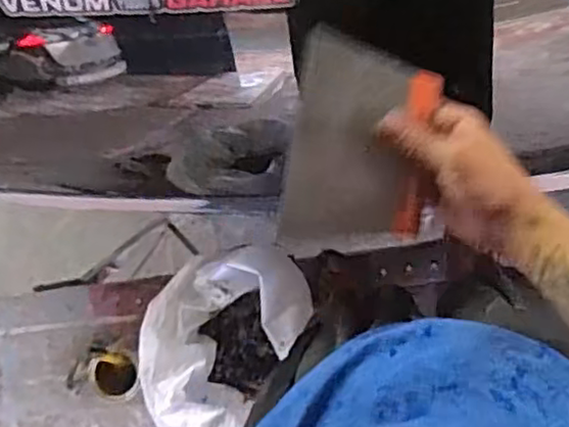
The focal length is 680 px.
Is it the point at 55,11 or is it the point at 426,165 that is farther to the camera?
the point at 55,11

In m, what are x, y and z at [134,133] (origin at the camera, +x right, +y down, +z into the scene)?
(-0.530, -0.296, 2.520)

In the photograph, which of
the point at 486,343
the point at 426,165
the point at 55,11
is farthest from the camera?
the point at 55,11

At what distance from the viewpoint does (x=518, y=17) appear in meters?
1.595

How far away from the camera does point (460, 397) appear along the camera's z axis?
1.616ft

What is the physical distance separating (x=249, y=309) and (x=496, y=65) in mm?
949

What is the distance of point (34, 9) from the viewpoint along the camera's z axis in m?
0.699

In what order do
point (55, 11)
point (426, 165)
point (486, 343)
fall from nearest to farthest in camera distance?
1. point (426, 165)
2. point (486, 343)
3. point (55, 11)

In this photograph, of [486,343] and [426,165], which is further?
[486,343]

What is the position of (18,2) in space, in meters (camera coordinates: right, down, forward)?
(-0.260, -0.211, 0.694)

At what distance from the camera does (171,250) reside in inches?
85.84

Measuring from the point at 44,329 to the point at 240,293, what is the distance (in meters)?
0.528

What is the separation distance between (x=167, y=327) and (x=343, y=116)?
87.1 cm

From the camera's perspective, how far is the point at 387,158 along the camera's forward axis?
0.475m

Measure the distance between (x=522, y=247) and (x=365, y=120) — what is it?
138 mm

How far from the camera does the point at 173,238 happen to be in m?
2.182

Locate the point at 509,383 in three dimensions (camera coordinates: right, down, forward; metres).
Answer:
(0.159, 0.119, 0.482)

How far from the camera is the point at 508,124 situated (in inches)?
71.50

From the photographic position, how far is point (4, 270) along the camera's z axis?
267.2cm

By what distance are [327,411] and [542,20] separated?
1.301 meters

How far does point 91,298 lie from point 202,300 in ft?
1.204

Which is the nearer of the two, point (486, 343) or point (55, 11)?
point (486, 343)

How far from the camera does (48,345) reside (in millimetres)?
1548
